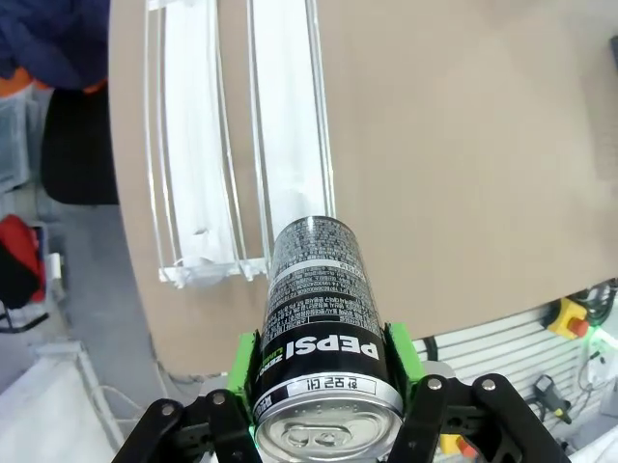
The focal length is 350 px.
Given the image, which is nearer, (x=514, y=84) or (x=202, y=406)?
(x=202, y=406)

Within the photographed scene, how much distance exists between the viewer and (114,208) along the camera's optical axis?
1.26 m

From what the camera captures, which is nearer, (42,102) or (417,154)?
(417,154)

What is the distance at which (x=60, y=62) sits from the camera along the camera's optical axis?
0.59 metres

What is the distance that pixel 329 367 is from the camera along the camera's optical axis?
107 mm

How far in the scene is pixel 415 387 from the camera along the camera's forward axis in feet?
0.34

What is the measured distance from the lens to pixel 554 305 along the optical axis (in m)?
0.64

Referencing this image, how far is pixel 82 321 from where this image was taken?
132.4cm

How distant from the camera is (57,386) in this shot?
3.760 feet

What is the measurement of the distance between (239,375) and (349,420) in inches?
1.65

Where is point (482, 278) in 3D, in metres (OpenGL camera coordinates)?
(0.238, -0.041, -0.461)

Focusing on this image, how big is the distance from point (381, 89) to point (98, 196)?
0.84 metres

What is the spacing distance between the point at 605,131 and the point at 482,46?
291 mm

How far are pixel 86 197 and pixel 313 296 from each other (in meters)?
0.99

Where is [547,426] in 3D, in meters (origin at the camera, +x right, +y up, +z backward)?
(0.633, -0.484, -0.718)

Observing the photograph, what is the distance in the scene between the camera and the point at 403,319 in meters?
0.46

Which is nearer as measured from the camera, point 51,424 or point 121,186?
point 121,186
